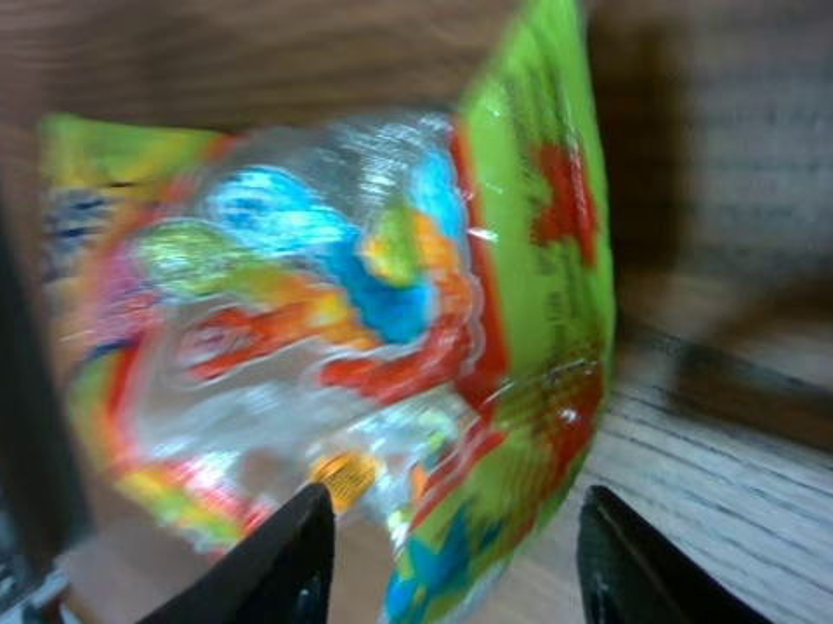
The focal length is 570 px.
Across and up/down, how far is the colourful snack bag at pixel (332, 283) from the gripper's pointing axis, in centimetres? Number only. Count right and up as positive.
-2.2, 3.3
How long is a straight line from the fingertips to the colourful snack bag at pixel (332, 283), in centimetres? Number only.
4.6
